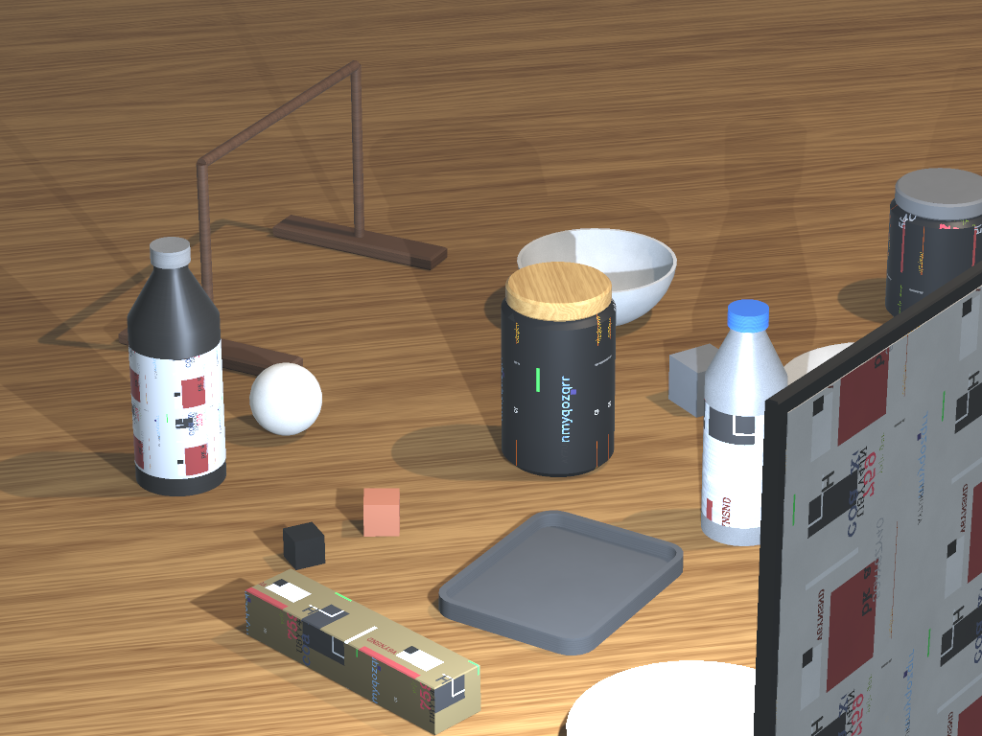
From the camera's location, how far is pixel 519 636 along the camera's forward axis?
2385 mm

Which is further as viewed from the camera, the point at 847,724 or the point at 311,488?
the point at 311,488

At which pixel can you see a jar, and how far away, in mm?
[558,369], 2561 mm

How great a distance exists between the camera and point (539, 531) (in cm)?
252.5

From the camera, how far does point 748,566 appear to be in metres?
2.481

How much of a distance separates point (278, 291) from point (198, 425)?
0.375m

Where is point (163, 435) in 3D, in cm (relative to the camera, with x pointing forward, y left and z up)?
(256.1, 24.7, -5.1)

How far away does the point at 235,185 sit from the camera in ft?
10.267

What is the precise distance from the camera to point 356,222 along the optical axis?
2.985m

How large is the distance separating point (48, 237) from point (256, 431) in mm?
436

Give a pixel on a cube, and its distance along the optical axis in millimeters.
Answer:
(304, 545), 2474 millimeters

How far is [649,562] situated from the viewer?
2.482 m

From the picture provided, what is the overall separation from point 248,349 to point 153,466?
0.776 ft

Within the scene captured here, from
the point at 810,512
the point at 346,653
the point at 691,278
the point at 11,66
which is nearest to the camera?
the point at 810,512

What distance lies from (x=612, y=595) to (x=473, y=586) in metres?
0.101

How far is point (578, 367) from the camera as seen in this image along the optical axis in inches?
100.92

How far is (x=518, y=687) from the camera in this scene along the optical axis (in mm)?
2331

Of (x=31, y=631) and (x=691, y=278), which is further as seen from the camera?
(x=691, y=278)

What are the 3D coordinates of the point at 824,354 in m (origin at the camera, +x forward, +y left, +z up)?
(2.772, -0.272, 0.011)
